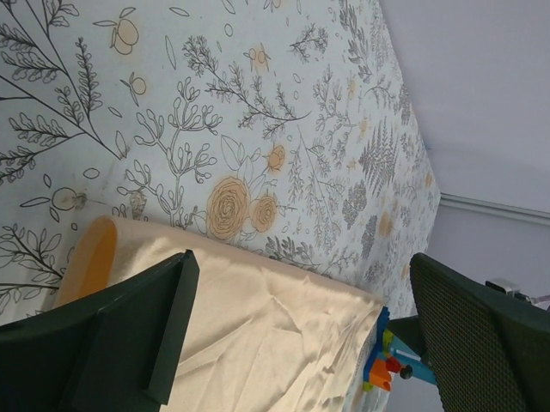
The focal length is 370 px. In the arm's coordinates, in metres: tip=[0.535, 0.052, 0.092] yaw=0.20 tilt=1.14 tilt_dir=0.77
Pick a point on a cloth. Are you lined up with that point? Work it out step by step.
Cloth: at (282, 322)
Going straight down, the gripper lands at: (167, 221)
Error right in the image ≈ 0.102 m
Error up in the image ≈ -0.130 m
Image right, in the arm's axes = (cos(yaw), sin(yaw)) = (cos(0.20), sin(0.20)) = (0.980, 0.199)
Image up, in the arm's axes = (-sin(yaw), cos(yaw)) = (-0.199, 0.980)
Move = error right × image right + error up × image up = 0.102 × (0.980, 0.199) + (-0.130) × (-0.199, 0.980) = (0.126, -0.107) m
Goal = tip + move = (0.535, 0.052) + (0.126, -0.107) = (0.661, -0.055) m
Length of the move = √(0.126² + (-0.107)²) = 0.165 m
Lined up (within 0.02 m)? 0.165 ≥ 0.02, so no
